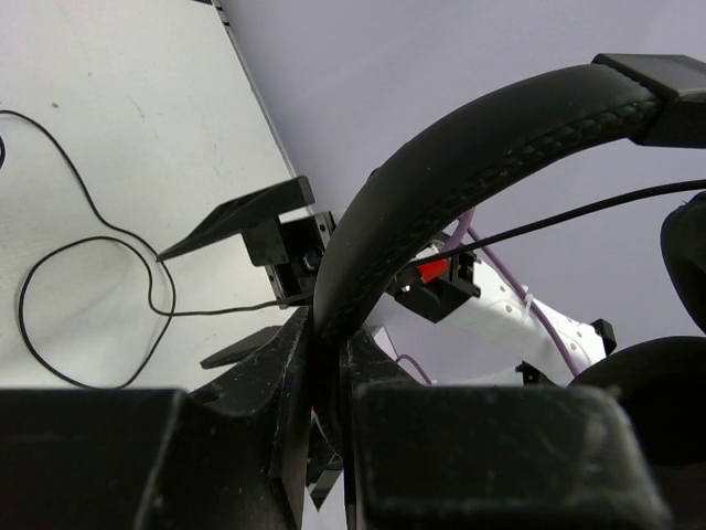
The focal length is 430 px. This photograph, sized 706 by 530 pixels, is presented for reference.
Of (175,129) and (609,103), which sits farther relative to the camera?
(175,129)

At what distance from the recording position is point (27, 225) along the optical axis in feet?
1.41

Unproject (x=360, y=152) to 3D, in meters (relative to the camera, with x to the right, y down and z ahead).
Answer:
(0.030, -0.225, 0.841)

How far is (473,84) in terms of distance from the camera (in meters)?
0.72

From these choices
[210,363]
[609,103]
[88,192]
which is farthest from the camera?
[88,192]

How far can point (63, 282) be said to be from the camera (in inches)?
17.47

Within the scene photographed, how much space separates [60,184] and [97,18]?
25.7 cm

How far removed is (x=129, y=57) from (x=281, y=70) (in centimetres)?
32.2

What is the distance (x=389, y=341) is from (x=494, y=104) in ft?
2.96

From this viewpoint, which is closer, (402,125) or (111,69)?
(111,69)

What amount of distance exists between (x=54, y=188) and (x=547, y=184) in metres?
0.71

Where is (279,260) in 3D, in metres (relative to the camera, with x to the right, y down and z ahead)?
(-0.053, -0.007, 0.351)

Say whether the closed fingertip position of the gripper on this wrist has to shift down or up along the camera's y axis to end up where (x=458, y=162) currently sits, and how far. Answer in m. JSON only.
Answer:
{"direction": "up", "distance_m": 0.039}

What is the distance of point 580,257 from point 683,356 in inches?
25.47

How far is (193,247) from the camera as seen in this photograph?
0.31m

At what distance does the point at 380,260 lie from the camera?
3.84 inches

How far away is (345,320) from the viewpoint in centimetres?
10.7

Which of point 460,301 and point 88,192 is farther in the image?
point 88,192

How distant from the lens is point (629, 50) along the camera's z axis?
2.042ft

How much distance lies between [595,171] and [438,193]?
72.9cm

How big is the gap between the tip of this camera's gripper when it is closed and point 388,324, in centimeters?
82.5

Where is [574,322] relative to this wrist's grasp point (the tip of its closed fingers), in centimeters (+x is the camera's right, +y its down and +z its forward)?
(25.2, 4.1, 31.3)

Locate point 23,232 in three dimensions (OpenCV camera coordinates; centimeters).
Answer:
(-31.8, -3.6, 42.5)

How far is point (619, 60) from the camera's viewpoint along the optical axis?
9.3cm

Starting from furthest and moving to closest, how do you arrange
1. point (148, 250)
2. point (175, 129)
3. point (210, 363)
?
point (175, 129) > point (148, 250) > point (210, 363)

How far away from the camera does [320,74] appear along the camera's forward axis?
0.82 meters

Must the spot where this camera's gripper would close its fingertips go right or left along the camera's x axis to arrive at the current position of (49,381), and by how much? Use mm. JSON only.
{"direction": "left", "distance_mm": 279}
